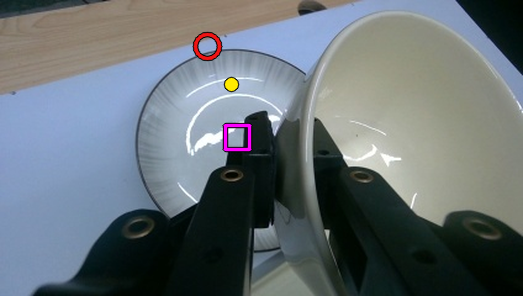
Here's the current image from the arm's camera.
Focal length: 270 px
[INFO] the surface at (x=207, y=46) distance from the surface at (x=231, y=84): 6.0 centimeters.
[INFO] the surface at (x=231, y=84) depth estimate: 26.1 centimeters.
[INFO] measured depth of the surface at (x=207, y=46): 28.5 centimeters.
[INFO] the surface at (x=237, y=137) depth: 25.3 centimeters.
